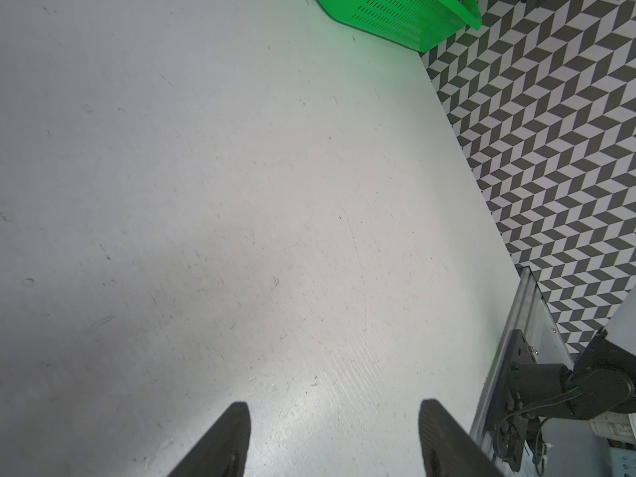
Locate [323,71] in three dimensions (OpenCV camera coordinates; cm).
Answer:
(0.7, -19.1, 33.4)

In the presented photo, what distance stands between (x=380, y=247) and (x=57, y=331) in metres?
0.265

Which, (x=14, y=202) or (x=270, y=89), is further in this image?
(x=270, y=89)

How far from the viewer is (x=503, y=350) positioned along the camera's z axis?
1.340 feet

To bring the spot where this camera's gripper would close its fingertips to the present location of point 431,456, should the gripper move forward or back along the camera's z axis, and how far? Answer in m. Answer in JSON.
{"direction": "back", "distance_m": 0.019}

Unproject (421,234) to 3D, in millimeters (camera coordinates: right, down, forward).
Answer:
(141, -4, 365)

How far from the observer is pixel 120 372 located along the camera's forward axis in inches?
5.12

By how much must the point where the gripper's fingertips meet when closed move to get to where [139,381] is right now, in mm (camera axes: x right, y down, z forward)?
(-91, 15, 40)

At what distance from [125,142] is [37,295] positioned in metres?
0.093

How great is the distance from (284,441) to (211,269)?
11.6cm

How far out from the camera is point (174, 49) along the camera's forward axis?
21.0cm

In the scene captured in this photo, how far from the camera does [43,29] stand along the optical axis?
0.158 m

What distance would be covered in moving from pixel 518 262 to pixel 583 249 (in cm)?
11.1

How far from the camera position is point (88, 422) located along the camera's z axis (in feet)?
0.386

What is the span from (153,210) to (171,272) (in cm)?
3.9

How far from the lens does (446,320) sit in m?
0.342

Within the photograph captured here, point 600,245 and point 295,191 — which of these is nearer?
point 295,191

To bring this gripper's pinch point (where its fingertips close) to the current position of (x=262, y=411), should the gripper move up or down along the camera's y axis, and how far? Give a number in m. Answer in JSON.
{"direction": "down", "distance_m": 0.050}

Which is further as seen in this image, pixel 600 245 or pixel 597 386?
pixel 600 245

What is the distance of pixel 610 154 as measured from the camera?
1.578 feet

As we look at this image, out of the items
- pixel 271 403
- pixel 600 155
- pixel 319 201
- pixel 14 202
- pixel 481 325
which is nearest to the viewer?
pixel 14 202

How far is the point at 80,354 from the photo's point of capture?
123mm

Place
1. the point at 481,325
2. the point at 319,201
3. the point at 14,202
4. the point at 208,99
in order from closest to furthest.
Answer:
the point at 14,202 → the point at 208,99 → the point at 319,201 → the point at 481,325

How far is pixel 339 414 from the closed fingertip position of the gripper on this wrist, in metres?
0.132

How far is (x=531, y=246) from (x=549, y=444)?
368mm

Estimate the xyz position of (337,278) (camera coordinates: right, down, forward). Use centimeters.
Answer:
(1.8, 3.5, 24.4)

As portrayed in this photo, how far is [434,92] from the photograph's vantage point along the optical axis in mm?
586
